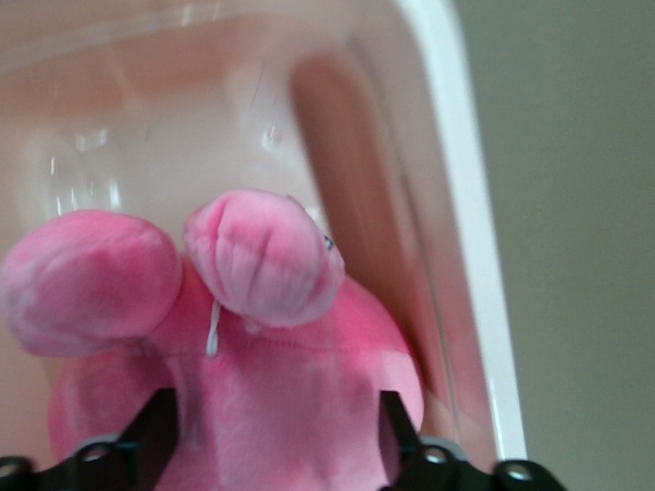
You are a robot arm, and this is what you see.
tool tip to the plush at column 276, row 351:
2 centimeters
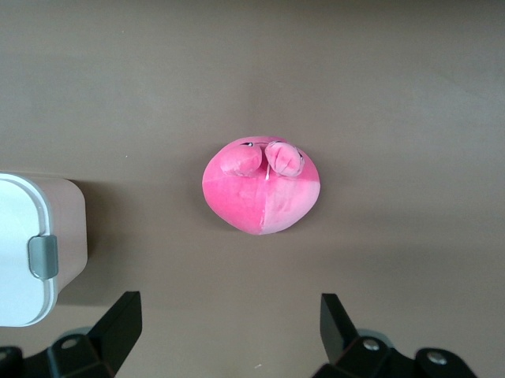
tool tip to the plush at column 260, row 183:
27 centimeters
